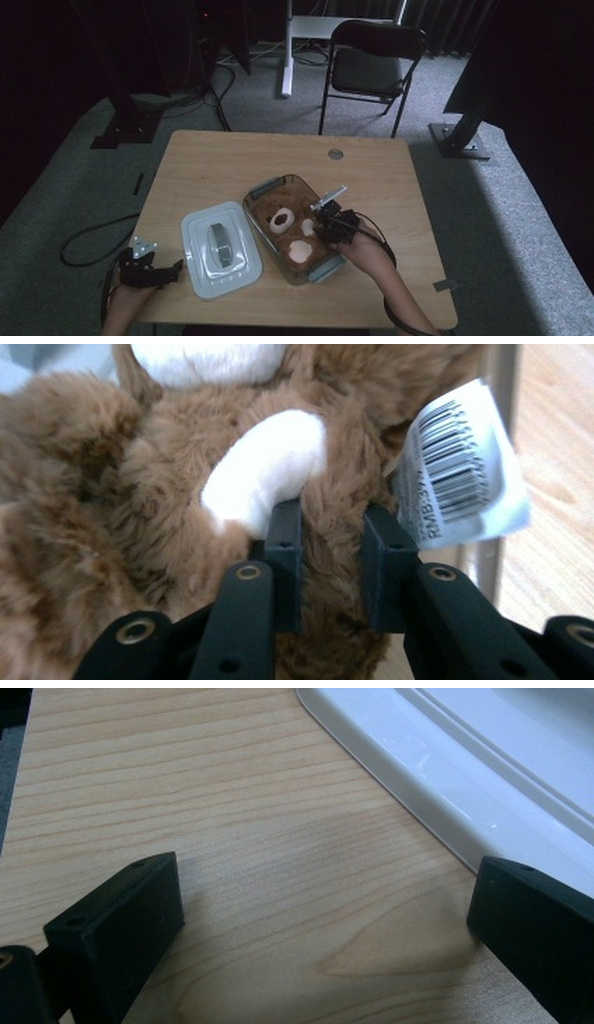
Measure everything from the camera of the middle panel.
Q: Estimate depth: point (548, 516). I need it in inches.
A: 8.3 in.
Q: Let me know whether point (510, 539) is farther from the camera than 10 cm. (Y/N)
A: Y.
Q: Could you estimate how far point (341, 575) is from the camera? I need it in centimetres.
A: 9.3 cm.
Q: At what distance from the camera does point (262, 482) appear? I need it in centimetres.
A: 9.2 cm.
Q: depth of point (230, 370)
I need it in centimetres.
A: 9.4 cm.
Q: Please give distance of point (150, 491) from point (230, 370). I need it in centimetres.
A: 4.5 cm.
